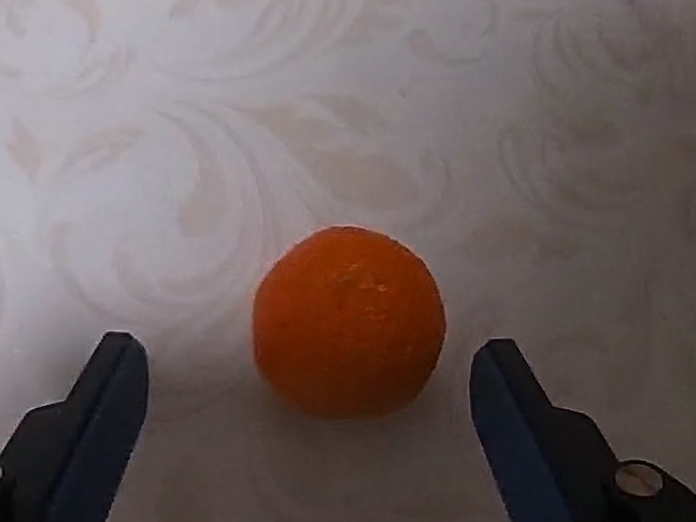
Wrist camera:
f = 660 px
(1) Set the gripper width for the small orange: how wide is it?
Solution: My estimate is 3.5 centimeters.
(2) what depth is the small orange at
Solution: Close to 11.0 centimeters.
